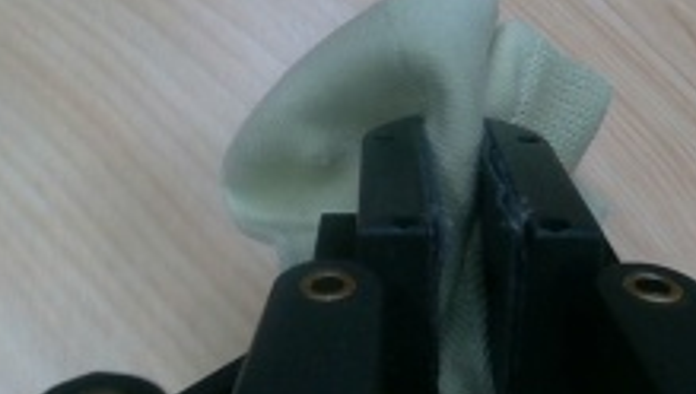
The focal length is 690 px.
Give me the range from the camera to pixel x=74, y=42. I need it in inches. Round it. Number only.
7
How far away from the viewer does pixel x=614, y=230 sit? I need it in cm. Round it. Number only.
18
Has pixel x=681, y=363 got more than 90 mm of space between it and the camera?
No
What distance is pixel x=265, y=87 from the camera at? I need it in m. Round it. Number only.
0.18
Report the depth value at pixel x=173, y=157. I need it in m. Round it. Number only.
0.18
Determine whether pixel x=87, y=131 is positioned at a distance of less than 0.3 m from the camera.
Yes
